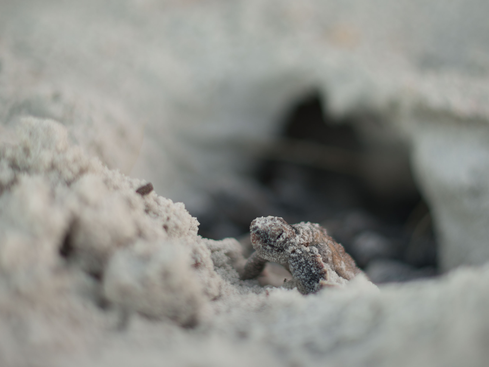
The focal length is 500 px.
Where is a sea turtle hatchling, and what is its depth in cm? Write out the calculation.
Location: (299, 254)
Endpoints: (250, 238), (360, 272)
Size in pixels = √((360 − 250)² + (272 − 238)²) = 115 px
Physical size ≈ 4.5 cm
Distance from the camera = focal length × physical size / size in pixels = 500 × 4.5 / 115 = 19.6 cm
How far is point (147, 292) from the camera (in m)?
0.147
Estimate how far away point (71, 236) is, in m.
0.156
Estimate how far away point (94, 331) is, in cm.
14.1
